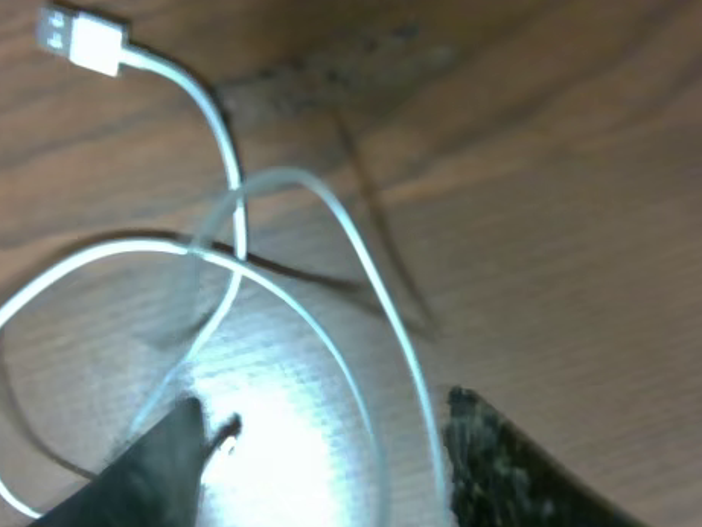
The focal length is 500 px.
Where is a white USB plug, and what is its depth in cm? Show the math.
Location: (79, 35)
Edge pixels: (39, 23), (122, 52)
Size in pixels = sqrt((122 - 39)^2 + (52 - 23)^2) = 88 px
Physical size: about 2.7 cm
Distance = focal length * physical size / size in pixels = 500 * 2.7 / 88 = 15.3 cm
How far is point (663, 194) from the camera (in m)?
0.174
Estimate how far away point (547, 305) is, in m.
0.183
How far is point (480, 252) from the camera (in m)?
0.177
